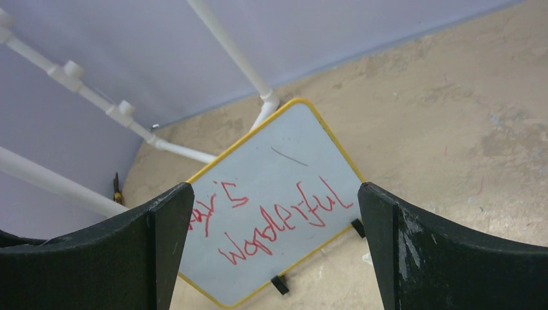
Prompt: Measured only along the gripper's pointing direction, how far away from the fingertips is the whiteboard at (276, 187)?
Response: 15 centimeters

